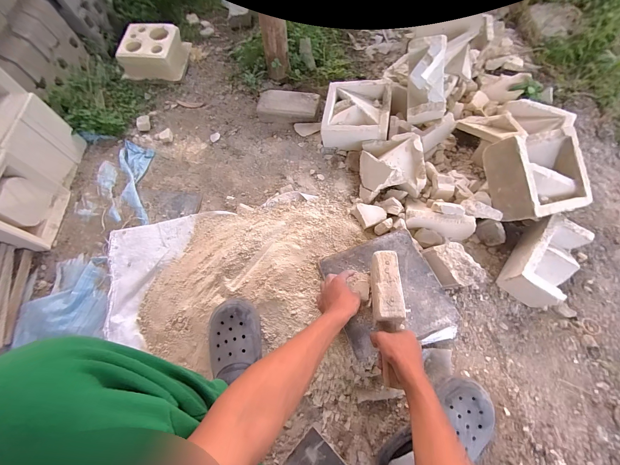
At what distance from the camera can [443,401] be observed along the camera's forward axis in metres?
0.537

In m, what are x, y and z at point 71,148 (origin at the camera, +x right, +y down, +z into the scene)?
(-0.776, -0.274, 0.871)

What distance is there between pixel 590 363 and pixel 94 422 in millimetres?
883

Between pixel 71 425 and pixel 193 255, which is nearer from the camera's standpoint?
pixel 71 425

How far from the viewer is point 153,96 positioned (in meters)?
1.064

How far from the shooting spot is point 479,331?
2.111ft

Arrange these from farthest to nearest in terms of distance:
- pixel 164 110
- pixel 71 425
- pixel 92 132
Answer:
pixel 164 110
pixel 92 132
pixel 71 425

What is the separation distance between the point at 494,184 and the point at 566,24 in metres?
0.822

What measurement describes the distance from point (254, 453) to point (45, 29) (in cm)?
138.3

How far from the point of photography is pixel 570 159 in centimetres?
66.0

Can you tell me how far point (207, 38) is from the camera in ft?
3.927

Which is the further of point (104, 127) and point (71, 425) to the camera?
point (104, 127)

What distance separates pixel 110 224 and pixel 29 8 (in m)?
0.771

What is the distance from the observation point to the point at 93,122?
0.928 meters

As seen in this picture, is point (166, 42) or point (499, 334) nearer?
point (499, 334)

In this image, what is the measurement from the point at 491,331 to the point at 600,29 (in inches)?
44.47

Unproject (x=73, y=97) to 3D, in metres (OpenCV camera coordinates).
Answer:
(-0.804, -0.459, 0.909)

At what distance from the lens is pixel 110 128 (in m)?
0.926

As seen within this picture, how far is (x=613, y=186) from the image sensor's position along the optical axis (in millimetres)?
761

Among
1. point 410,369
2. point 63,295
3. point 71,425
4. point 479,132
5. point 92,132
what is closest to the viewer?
point 71,425

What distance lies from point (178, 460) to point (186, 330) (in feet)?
1.558

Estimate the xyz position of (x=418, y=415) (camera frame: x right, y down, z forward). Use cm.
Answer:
(14.8, 24.8, 36.3)

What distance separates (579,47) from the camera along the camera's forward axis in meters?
0.916
